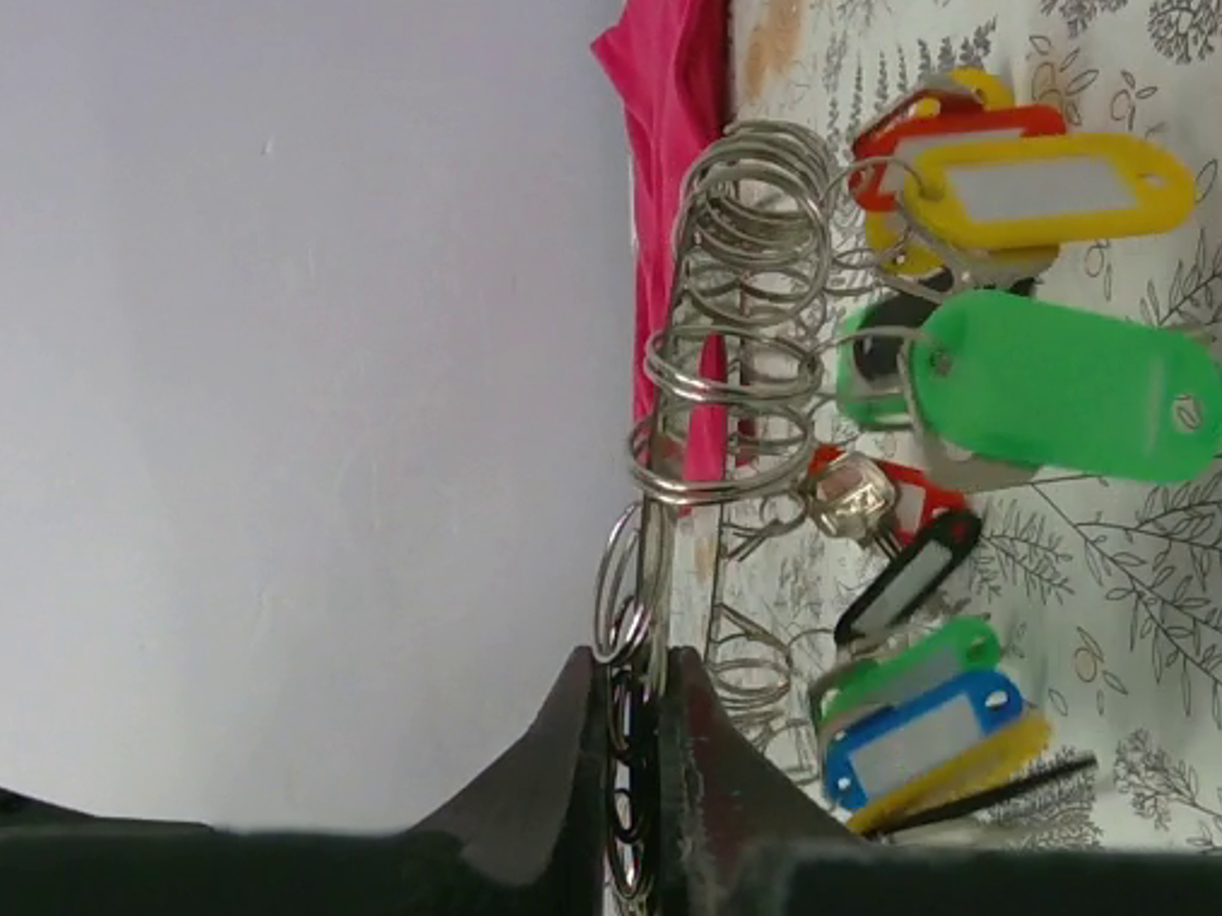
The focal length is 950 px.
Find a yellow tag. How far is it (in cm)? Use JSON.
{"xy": [1037, 189], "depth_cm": 15.4}
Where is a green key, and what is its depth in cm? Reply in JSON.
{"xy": [1023, 379], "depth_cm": 14.2}
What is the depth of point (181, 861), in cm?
3.4
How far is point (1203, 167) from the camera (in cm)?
15.9
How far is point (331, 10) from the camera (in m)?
0.725
